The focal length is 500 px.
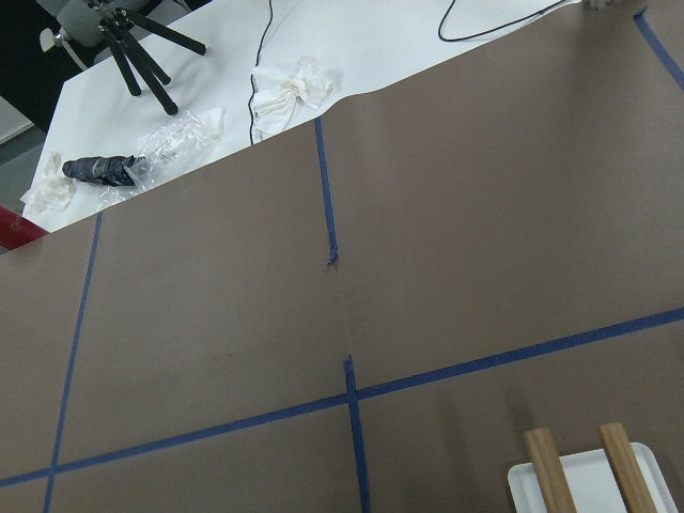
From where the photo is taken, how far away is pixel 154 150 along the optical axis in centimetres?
96.6

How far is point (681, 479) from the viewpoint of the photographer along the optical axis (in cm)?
35.6

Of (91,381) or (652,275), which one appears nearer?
(652,275)

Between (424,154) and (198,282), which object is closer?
(424,154)

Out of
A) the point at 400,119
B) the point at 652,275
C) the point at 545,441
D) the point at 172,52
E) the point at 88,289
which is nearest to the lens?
the point at 545,441

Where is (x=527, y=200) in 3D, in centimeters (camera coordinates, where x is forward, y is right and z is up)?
(50.9, 18.9, 6.0)

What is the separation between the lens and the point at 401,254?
1.777ft

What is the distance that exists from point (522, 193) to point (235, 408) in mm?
380

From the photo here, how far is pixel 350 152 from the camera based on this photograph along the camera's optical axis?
2.120ft

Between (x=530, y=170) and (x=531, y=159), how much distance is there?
0.55 inches

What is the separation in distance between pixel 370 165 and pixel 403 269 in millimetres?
160

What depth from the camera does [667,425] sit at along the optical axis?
0.373m

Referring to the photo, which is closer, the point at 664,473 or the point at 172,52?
the point at 664,473

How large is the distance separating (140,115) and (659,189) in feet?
3.363

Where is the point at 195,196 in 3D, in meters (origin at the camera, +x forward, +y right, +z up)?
(0.738, -0.219, 0.094)

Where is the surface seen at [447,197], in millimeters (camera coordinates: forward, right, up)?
(551, 116, 69)

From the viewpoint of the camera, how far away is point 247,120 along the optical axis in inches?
37.05

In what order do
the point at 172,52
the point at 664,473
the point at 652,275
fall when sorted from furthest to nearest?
the point at 172,52
the point at 652,275
the point at 664,473

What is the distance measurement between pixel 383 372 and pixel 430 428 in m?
0.070

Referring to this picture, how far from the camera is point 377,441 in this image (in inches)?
18.07

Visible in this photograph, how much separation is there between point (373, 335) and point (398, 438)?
10.5 centimetres

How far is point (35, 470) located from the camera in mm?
618

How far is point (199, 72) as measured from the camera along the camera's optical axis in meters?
1.096
